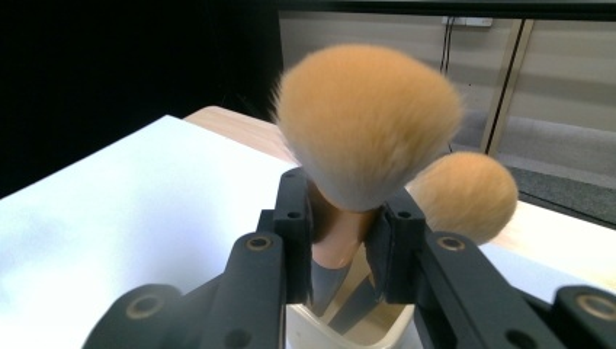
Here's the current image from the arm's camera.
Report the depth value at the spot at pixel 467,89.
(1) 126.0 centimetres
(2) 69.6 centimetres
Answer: (1)
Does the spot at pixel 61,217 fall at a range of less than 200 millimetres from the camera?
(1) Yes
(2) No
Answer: (2)
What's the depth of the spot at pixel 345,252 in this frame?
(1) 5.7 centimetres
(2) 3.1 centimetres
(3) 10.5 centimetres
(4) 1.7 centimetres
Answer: (3)
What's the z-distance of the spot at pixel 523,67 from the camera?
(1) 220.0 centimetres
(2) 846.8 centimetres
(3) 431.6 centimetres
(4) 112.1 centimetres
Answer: (4)
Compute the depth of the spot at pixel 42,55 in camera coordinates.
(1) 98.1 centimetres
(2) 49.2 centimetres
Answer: (1)
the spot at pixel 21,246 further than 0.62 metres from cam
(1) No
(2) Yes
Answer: (1)
